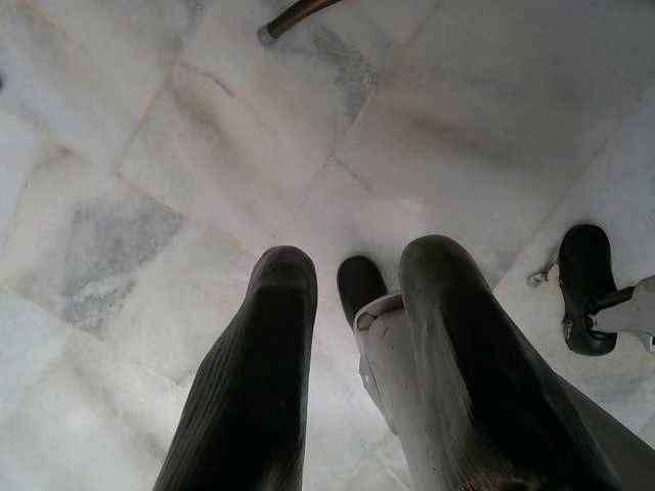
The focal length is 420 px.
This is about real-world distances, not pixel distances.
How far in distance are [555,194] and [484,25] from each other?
27.9 centimetres

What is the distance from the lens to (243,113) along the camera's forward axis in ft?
2.083

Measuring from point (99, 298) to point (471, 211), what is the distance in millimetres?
599

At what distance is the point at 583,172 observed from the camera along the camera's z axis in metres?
0.624

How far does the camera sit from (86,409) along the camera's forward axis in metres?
0.677

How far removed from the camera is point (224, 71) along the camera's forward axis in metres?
0.638

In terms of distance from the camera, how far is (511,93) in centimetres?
63.1

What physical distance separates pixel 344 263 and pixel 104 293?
385mm

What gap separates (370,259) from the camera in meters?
0.638

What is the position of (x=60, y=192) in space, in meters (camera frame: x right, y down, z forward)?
(-0.427, -0.082, 0.653)

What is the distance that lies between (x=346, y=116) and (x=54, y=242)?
19.85 inches

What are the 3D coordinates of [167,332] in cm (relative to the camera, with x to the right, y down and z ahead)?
(-26.0, 14.1, 65.9)

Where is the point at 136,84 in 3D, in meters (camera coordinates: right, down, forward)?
(-0.303, -0.250, 0.645)

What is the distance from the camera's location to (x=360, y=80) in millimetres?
638

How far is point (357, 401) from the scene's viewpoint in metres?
0.645

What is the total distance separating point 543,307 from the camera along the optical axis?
2.075 feet

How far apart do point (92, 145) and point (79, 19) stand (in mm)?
195

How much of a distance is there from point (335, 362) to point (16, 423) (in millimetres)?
541
